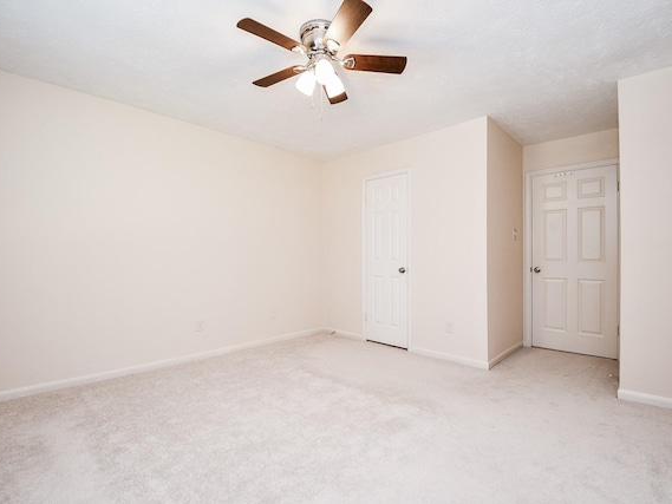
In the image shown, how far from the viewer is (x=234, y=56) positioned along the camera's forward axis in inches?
95.6

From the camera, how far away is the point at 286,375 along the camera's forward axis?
3246mm

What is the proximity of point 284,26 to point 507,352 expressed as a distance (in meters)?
3.80

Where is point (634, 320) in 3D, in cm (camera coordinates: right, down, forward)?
(233, 54, 263)

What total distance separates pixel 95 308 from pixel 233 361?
1378mm

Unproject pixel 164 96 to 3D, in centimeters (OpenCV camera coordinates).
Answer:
(-152, -139, 307)

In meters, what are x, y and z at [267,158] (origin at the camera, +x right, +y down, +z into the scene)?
(-0.88, -1.21, 4.44)

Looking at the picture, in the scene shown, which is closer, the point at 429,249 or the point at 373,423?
the point at 373,423

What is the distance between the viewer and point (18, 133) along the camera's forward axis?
2.78 metres

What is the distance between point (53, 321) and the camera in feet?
9.56

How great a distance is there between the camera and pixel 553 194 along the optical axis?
13.5ft

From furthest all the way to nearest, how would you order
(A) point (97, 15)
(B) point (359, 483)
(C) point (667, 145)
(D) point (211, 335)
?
(D) point (211, 335) > (C) point (667, 145) > (A) point (97, 15) > (B) point (359, 483)

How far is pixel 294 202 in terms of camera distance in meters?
4.78

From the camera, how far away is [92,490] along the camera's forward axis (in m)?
1.70

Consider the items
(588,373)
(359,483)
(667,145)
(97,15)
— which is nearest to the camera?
(359,483)

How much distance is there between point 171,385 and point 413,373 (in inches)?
87.5

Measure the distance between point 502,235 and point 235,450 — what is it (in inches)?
130

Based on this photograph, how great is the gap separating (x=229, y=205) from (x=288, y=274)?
122 cm

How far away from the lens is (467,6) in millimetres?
1914

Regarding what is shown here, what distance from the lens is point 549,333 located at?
13.6ft

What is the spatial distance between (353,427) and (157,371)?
7.15ft

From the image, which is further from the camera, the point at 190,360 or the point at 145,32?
the point at 190,360
